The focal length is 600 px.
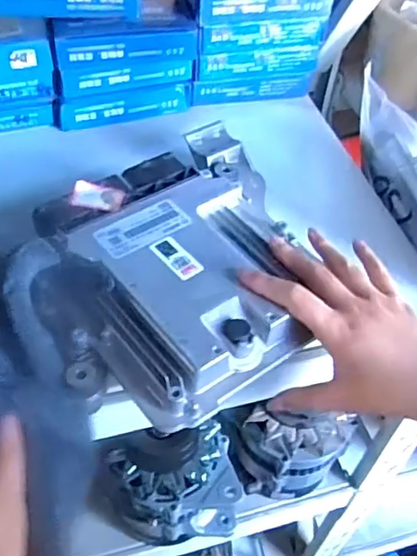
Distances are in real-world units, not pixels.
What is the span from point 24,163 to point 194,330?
1.096ft

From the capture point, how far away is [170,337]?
0.394 m

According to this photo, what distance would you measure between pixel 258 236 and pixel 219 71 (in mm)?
249

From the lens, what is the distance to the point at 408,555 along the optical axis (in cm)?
124.4

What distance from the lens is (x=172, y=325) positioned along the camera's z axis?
400 millimetres

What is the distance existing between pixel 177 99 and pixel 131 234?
25.6 centimetres

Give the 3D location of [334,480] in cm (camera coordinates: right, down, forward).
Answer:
(16.5, 26.4, 76.2)

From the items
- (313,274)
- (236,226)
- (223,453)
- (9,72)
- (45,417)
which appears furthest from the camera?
(223,453)

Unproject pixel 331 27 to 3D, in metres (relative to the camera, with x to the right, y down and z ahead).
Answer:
(0.123, -0.249, 0.626)

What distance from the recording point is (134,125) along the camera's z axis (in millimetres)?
646

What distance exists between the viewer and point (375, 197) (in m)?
0.735

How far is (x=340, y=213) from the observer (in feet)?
2.541

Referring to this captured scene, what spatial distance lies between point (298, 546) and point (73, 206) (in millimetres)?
857

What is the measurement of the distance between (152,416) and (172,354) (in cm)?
4.2

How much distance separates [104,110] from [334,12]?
0.246 m

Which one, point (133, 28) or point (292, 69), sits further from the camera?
point (292, 69)

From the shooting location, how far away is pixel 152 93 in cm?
63.9

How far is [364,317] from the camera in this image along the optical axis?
0.397 metres

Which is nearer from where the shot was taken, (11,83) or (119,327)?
(119,327)

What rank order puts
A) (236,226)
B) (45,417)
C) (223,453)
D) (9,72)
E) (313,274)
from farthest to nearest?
(223,453)
(9,72)
(236,226)
(313,274)
(45,417)

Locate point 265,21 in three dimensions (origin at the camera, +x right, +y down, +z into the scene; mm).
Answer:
(55, -248, 609)

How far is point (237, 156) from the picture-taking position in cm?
56.3

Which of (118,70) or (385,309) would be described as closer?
(385,309)
